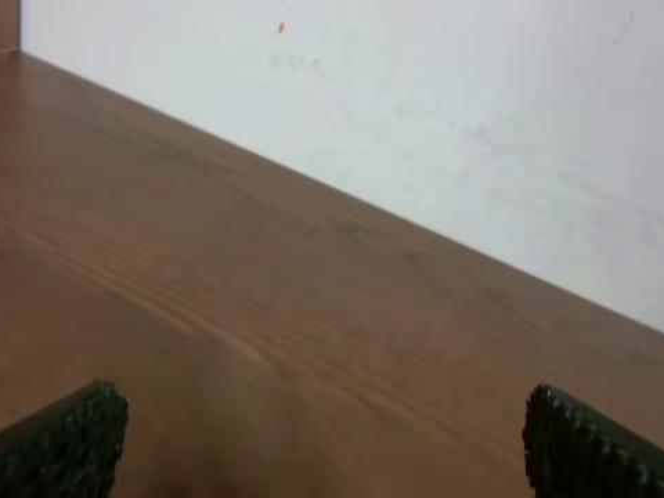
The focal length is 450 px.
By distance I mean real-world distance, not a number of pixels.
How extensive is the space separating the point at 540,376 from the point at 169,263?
0.363 meters

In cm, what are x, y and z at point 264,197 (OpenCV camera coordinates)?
(-7.8, -6.0, 52.2)

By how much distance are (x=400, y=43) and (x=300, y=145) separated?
171mm

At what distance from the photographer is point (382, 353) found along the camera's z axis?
15.04 inches

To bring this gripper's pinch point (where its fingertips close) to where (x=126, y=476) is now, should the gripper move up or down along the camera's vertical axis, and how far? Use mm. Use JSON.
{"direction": "down", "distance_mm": 84}

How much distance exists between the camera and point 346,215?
56.3 centimetres

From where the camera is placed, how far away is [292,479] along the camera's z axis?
10.35 inches

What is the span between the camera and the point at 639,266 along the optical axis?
59.0 cm

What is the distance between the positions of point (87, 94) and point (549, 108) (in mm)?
563

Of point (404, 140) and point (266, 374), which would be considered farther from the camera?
point (404, 140)

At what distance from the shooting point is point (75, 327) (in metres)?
0.290

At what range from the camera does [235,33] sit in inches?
20.77

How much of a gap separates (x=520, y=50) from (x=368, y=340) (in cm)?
36.3

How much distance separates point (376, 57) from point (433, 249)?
9.51 inches

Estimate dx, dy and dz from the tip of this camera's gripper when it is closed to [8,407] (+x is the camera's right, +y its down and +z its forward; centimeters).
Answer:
(-17.1, 5.1, 14.1)

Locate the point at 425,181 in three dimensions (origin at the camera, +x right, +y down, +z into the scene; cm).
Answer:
(12.0, -8.6, 58.0)

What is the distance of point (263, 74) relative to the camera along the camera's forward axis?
21.44 inches

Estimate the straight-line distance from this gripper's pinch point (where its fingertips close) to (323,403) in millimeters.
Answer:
233

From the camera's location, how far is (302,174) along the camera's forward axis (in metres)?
0.602

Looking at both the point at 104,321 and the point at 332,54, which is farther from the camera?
the point at 332,54

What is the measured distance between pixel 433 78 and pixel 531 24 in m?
0.114

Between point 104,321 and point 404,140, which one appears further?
point 404,140

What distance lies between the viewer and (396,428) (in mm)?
323

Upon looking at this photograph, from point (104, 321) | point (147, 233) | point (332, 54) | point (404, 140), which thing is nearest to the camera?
point (104, 321)

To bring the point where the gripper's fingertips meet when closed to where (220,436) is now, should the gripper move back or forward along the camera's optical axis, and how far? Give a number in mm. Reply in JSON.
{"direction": "forward", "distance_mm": 172}

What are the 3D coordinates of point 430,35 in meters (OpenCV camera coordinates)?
(0.110, -0.239, 0.500)

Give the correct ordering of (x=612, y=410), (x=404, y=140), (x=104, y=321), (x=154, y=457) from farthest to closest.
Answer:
(x=404, y=140) > (x=612, y=410) > (x=104, y=321) > (x=154, y=457)
